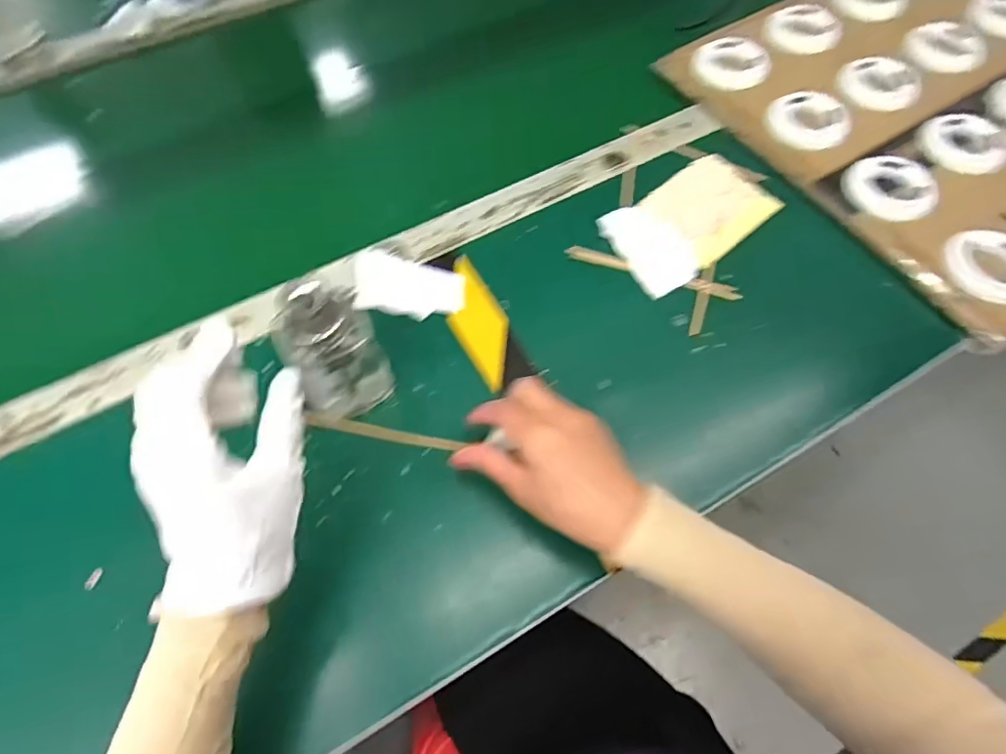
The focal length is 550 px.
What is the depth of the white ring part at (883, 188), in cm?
51.1
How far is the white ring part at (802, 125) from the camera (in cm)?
55.4
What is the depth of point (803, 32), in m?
0.614
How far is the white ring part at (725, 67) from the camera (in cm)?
60.3
